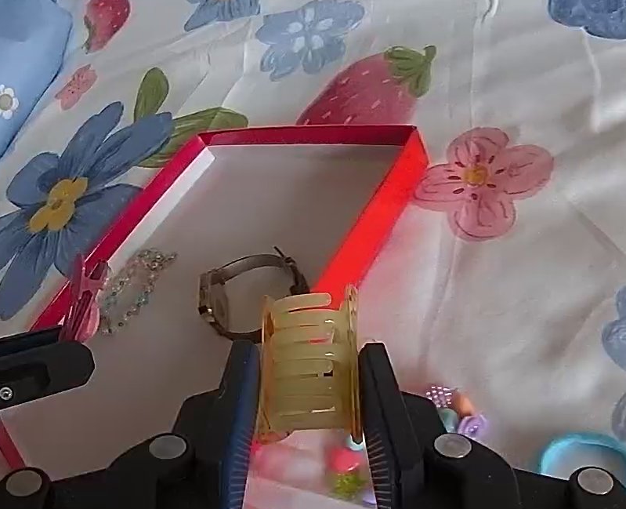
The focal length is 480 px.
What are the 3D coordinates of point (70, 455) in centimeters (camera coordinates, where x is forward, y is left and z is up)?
(24.8, 14.6, -12.3)

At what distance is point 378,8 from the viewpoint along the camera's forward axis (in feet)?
1.301

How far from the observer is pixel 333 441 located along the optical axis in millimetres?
193

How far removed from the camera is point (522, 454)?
159 millimetres

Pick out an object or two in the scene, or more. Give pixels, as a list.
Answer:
- blue hair tie (592,458)

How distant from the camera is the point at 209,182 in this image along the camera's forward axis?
37.7 cm

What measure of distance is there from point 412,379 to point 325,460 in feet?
0.167

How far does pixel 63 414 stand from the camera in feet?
0.896

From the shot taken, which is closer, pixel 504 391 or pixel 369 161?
pixel 504 391

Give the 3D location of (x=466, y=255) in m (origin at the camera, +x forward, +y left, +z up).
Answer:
(0.231, -0.076, -0.001)

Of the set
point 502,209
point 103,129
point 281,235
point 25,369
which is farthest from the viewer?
point 103,129

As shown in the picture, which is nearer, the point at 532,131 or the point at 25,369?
the point at 25,369

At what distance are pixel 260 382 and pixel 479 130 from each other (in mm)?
217

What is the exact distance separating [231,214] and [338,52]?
18.5cm

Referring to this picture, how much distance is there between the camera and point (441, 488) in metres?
0.076

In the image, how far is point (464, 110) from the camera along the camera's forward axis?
0.287 meters

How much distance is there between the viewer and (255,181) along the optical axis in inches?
13.60

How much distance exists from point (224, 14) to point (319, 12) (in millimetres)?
140
